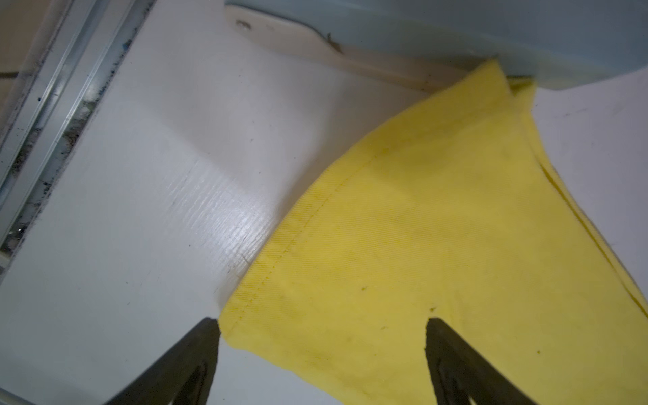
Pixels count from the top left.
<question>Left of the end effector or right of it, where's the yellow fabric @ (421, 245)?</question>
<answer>right</answer>
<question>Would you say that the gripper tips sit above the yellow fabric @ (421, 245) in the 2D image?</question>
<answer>no</answer>
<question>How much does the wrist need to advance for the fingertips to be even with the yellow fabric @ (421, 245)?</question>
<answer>around 5.6cm</answer>
